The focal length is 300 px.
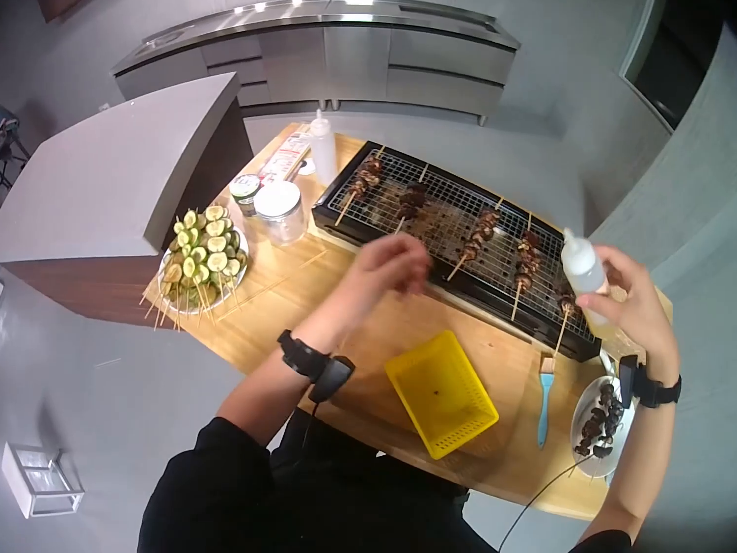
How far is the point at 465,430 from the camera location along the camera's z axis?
39.6cm

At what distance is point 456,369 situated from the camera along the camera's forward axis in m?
0.433

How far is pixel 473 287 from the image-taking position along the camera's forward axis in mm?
542

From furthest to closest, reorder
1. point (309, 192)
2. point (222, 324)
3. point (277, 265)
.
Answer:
point (309, 192)
point (277, 265)
point (222, 324)

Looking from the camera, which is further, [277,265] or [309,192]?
[309,192]

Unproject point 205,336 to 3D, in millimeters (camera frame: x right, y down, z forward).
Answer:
(-290, 104, 473)

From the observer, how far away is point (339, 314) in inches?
14.67

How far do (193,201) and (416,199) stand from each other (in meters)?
0.502

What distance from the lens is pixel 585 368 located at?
492 mm

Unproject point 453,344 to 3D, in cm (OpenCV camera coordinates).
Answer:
(12.8, 10.1, 43.4)

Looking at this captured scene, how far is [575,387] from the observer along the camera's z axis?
1.531 ft

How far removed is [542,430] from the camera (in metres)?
0.426

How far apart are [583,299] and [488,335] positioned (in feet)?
0.728

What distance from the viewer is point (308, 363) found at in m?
0.370

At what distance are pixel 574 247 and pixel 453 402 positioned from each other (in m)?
0.303

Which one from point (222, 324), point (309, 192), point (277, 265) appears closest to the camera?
point (222, 324)

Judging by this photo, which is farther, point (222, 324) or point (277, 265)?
point (277, 265)

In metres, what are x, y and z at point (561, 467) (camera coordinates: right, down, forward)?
(0.380, 0.355, 0.403)

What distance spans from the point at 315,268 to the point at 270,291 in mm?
95

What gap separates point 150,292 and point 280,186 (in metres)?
0.356

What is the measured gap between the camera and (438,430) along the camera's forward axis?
435 mm

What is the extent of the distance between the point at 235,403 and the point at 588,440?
596 millimetres
